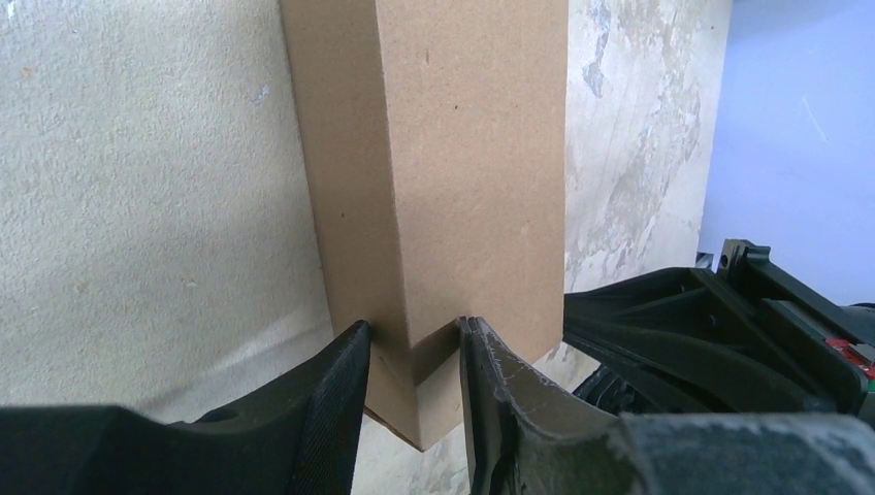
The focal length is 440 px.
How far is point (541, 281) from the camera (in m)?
0.18
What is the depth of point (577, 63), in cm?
27.6
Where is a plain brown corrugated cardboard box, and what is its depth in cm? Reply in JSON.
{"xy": [429, 77], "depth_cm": 11.8}
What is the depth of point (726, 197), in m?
0.61
